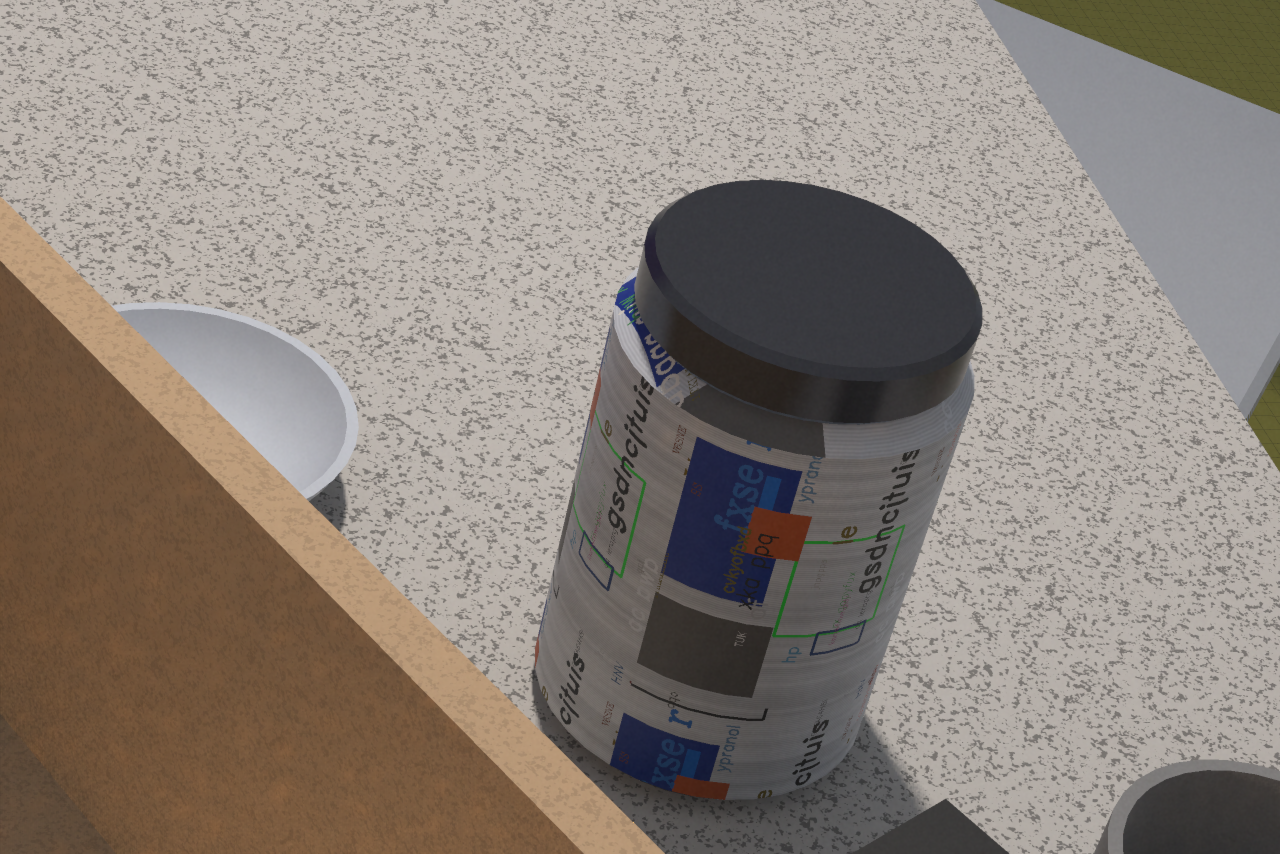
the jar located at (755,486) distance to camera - 0.522 meters
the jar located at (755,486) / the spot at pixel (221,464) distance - 0.122 meters
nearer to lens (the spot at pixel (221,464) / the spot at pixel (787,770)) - the spot at pixel (221,464)
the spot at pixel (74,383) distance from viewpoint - 0.482 meters
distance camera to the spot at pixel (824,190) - 0.565 meters
